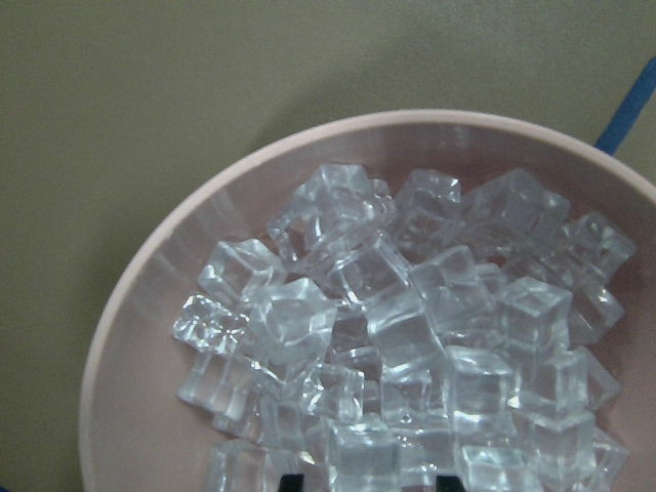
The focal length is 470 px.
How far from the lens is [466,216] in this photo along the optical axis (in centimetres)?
16.8

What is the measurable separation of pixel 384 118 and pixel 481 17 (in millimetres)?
123

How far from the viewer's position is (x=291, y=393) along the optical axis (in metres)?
0.182

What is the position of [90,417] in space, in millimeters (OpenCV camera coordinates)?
(-70, 51, 139)

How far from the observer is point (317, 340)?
17.6 cm

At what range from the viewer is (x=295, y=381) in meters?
0.180

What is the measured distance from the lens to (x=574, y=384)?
171mm

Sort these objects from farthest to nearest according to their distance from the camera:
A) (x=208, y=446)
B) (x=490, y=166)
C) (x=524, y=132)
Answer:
(x=208, y=446)
(x=490, y=166)
(x=524, y=132)

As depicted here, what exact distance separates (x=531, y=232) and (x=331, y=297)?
74 millimetres

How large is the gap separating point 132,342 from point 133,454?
42 millimetres

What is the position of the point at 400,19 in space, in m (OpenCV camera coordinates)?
(0.032, -0.101, 0.213)

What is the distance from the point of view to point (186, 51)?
0.218 m

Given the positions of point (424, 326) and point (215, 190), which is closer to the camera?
point (215, 190)

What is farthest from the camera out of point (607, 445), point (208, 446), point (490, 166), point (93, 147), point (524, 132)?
point (93, 147)

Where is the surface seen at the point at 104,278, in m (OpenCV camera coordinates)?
(-0.111, 0.017, 0.234)

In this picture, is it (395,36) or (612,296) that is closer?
(612,296)

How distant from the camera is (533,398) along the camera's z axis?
16.9 centimetres

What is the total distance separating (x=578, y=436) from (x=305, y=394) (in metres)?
0.099

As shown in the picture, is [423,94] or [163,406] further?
[423,94]

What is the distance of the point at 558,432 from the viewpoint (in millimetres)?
165

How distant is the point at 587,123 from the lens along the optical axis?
0.216 m

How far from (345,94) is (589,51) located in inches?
4.37

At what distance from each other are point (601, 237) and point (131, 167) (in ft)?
0.653
